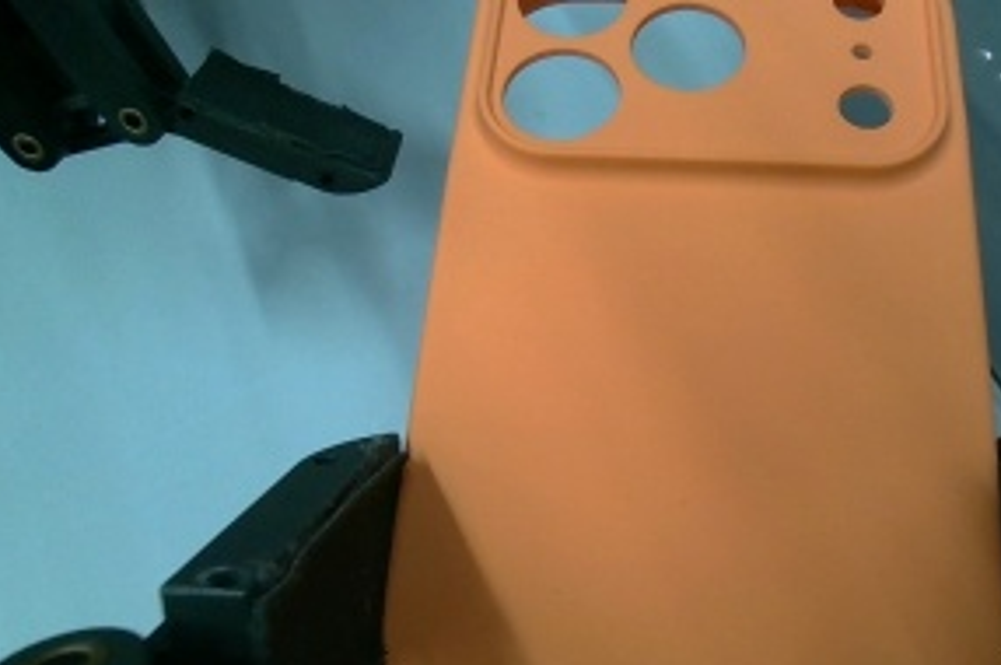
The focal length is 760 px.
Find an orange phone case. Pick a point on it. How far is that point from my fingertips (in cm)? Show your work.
Where the fingertips would meet: at (674, 464), depth ≈ 11.2 cm
Orange phone case: at (701, 642), depth ≈ 7.8 cm
Ahead = object depth - fingertip depth = 7.8 - 11.2 = -3.4 cm
Right of the fingertips ≈ 0.0 cm
Down from the fingertips ≈ 1.6 cm
Straight-line distance = √(ahead² + right² + down²) = √((-3.4)² + 0.0² + 1.6²) = 3.8 cm
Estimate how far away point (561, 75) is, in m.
0.211
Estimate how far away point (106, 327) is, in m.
0.194
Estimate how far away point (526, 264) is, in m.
0.090
